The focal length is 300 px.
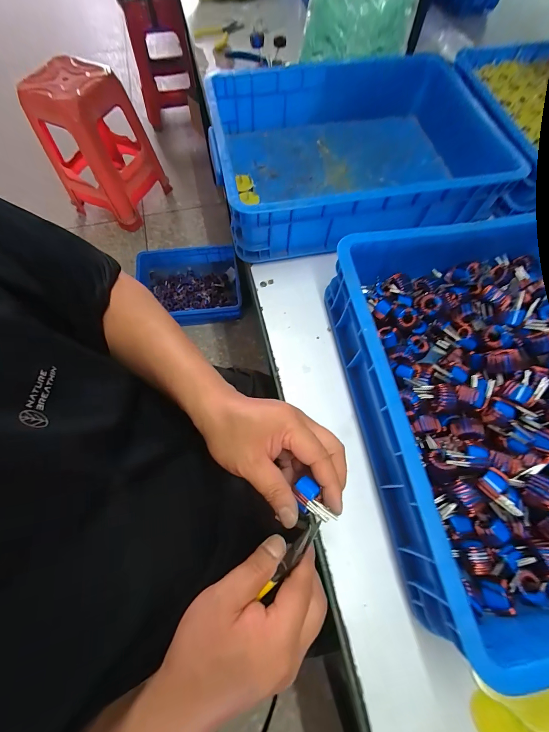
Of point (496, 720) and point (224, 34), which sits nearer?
point (496, 720)

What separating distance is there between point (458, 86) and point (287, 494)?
744mm

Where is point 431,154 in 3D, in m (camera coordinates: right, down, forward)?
(0.302, -0.407, 0.572)

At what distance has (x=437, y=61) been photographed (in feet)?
1.773

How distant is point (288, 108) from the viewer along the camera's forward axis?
560 millimetres

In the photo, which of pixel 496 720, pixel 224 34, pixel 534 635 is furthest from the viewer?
pixel 224 34

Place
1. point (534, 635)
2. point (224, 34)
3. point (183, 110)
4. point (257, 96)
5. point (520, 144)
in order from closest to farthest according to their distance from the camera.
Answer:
point (534, 635) < point (520, 144) < point (257, 96) < point (224, 34) < point (183, 110)

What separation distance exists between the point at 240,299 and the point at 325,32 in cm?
84.8

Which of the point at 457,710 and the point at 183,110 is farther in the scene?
the point at 183,110

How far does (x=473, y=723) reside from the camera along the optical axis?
266mm

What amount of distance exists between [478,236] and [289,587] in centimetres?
45.7

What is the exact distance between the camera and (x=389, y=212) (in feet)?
1.417

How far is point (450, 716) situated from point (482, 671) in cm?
12.1

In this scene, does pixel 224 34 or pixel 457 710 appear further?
pixel 224 34

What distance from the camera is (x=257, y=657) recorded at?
7.65 inches

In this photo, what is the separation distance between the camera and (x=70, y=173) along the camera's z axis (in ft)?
4.532

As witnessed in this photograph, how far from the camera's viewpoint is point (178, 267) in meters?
1.406

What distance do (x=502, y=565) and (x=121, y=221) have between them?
1.869m

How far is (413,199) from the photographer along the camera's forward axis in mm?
415

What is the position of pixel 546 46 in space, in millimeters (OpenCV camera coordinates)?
(513, -604, 562)

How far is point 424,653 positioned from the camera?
0.940 feet

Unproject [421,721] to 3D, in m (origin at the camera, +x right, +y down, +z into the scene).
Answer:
(0.135, 0.326, 0.273)

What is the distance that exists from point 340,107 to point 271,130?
14.0cm
